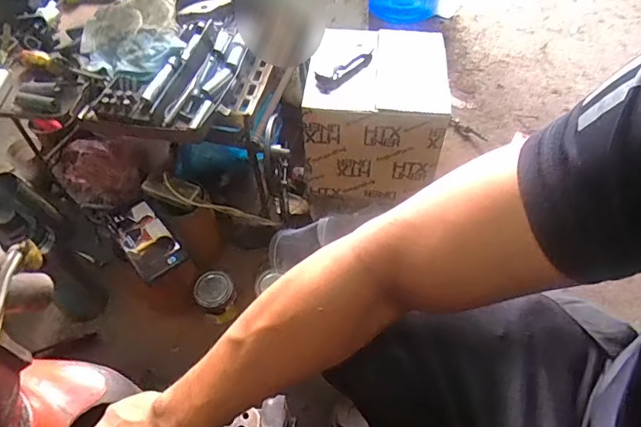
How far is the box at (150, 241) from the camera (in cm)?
74.2
